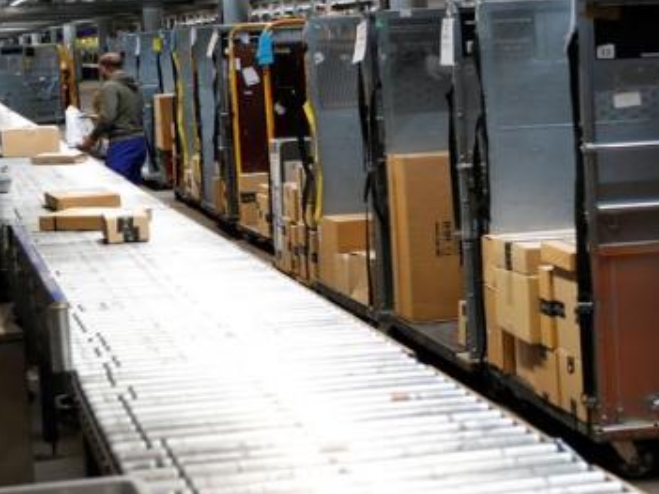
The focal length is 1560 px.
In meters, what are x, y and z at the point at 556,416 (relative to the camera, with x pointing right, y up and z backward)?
(1.03, -0.77, -7.07)

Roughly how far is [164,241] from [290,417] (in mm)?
3264

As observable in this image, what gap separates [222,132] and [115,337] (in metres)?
10.2

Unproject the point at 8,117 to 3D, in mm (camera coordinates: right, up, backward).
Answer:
(-3466, 1402, -17086)

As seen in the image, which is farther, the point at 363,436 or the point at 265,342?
the point at 265,342

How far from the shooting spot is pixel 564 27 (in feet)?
25.1

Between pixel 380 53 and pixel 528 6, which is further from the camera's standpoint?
pixel 380 53

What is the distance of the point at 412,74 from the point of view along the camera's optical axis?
31.1ft

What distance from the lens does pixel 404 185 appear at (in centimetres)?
931

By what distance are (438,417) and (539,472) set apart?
498 mm

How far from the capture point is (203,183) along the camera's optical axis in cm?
1652

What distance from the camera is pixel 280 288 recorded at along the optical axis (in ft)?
17.8

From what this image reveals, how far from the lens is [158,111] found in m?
18.9

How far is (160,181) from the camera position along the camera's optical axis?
20361mm

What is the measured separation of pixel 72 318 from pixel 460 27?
134 inches

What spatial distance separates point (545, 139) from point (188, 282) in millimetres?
2685

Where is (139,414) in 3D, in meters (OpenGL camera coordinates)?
(-0.45, -0.39, -3.72)

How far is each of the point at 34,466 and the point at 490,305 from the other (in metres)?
2.50

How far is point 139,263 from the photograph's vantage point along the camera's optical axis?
6196mm

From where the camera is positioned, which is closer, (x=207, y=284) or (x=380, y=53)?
(x=207, y=284)

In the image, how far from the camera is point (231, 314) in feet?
16.4

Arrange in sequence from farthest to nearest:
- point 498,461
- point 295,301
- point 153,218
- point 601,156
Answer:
point 153,218 → point 601,156 → point 295,301 → point 498,461

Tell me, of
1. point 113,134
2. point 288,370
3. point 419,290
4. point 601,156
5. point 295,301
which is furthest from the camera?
point 113,134
